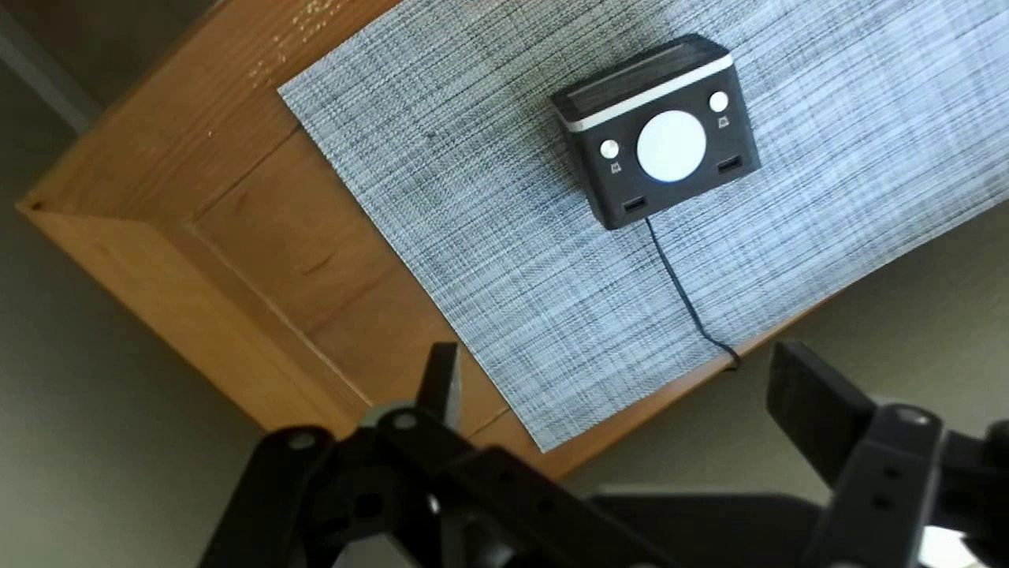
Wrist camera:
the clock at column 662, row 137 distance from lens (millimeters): 330
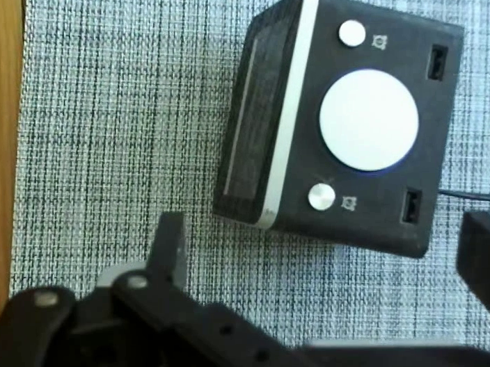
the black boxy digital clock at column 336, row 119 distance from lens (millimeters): 200
